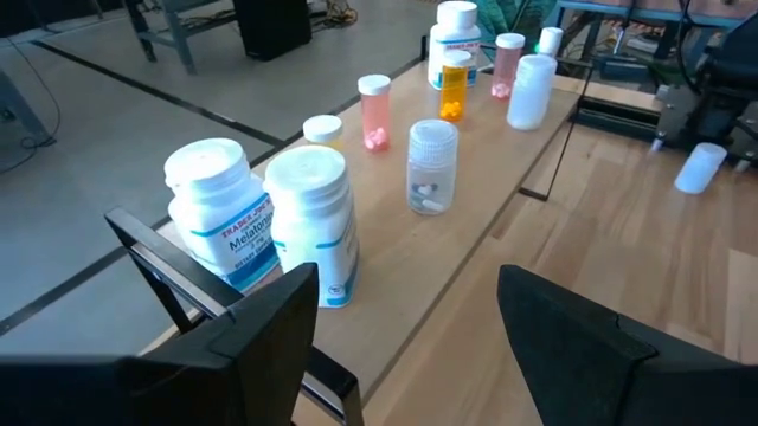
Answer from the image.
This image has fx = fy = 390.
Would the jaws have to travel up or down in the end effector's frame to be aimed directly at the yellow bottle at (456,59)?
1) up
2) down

1

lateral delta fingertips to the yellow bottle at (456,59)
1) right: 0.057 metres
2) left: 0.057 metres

1

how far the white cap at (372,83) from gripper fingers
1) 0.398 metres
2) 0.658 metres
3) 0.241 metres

3

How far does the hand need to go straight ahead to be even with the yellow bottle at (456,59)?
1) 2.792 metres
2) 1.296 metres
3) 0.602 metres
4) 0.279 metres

4

